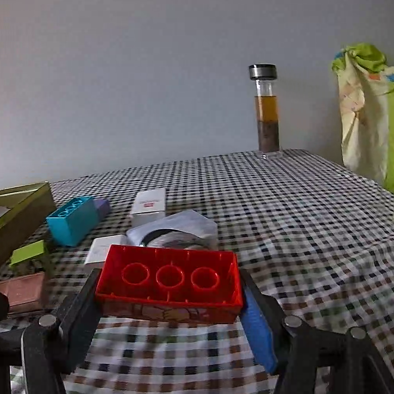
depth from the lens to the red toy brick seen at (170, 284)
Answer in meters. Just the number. 0.100
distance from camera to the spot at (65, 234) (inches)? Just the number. 8.7
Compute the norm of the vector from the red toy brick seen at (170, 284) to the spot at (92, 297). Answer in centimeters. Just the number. 3.5
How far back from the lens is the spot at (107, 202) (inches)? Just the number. 11.9
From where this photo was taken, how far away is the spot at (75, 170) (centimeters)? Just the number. 51.5
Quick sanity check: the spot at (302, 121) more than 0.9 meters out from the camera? no
